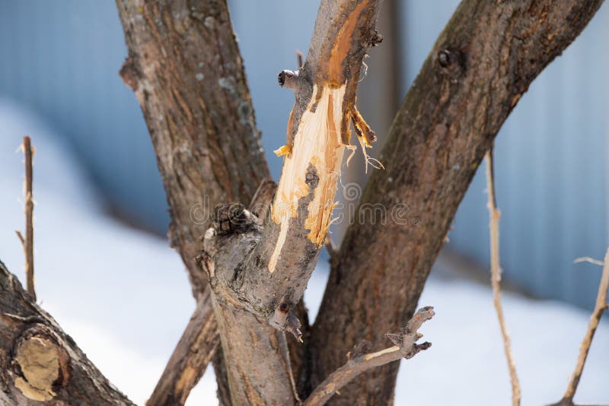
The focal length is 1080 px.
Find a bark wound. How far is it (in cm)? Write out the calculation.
Position in the image: (314, 156)
Edge pixels: (272, 271), (333, 87)
Span in pixels = sqrt((333 - 272)^2 + (271 - 87)^2) = 194 px
Actual span ≈ 10.6 cm
Distance from the camera = focal length * actual span / span in pixels = 1080 * 10.6 / 194 = 59.0 cm
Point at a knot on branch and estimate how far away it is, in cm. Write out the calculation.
Position in the image: (39, 364)
Edge pixels: (35, 325), (44, 401)
Span in pixels = sqrt((44 - 35)^2 + (401 - 325)^2) = 77 px
Actual span ≈ 4.5 cm
Distance from the camera = focal length * actual span / span in pixels = 1080 * 4.5 / 77 = 63.1 cm
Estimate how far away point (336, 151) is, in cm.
59.1
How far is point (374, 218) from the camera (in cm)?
78.8
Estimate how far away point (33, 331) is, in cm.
64.0
